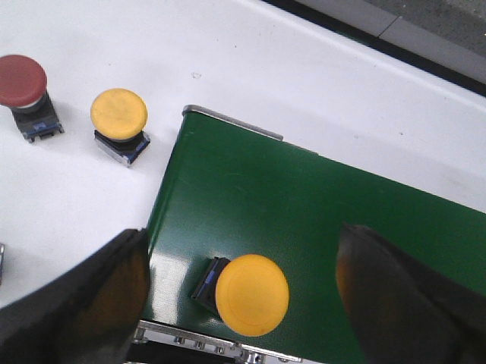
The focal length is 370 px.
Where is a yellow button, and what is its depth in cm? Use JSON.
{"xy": [250, 294], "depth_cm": 17.9}
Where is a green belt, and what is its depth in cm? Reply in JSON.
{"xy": [304, 205], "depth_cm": 28.8}
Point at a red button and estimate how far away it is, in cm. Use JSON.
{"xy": [22, 80], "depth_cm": 25.4}
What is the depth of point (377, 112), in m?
0.415
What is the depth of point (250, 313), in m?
0.176
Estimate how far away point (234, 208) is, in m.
0.274
